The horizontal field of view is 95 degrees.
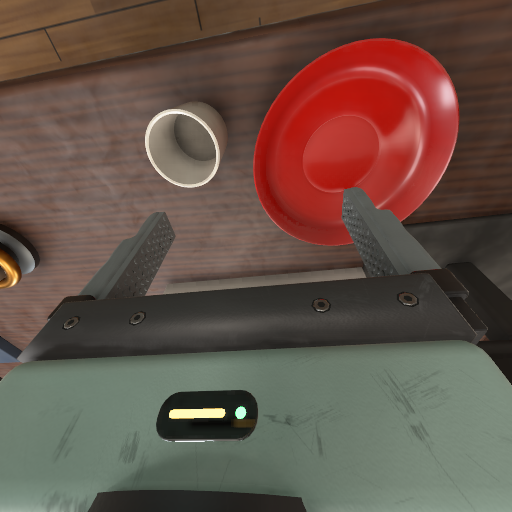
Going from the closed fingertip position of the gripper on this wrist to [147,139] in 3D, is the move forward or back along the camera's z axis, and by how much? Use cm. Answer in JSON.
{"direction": "forward", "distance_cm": 11.5}

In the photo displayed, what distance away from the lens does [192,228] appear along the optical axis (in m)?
0.452

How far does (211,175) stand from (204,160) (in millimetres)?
95

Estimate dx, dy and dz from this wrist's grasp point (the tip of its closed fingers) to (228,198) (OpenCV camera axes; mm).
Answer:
(-46, -74, 260)

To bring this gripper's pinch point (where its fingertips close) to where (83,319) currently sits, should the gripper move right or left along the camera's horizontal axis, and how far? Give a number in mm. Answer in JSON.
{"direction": "left", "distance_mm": 48}

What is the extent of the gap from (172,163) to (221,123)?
0.278ft

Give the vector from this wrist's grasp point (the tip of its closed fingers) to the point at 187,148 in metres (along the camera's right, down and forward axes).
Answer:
(-0.102, -0.136, 0.204)

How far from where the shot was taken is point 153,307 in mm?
68

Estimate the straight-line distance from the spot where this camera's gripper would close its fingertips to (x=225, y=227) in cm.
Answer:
30.5

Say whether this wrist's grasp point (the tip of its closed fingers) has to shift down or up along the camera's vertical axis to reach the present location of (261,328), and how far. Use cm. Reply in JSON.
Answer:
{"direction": "down", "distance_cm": 4.4}

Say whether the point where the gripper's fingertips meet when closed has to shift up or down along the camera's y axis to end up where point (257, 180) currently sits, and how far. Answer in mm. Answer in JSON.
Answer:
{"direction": "up", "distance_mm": 81}

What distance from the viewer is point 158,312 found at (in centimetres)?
6.6

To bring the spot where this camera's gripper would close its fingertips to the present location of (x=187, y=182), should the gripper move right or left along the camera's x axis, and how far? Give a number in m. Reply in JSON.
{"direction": "left", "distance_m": 0.086}

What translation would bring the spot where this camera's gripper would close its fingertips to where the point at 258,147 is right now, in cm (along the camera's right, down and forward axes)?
(0.5, -11.5, 15.6)

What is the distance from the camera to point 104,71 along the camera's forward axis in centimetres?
30.5

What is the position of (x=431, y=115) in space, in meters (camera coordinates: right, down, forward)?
(0.223, -0.178, 0.297)

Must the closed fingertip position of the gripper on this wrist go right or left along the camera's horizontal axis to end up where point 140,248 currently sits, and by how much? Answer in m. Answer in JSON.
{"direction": "left", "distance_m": 0.058}

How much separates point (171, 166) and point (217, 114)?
94 mm

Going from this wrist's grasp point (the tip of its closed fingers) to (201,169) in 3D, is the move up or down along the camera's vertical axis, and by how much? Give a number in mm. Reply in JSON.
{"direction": "up", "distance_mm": 98}

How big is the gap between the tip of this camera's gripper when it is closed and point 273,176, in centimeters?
23.5
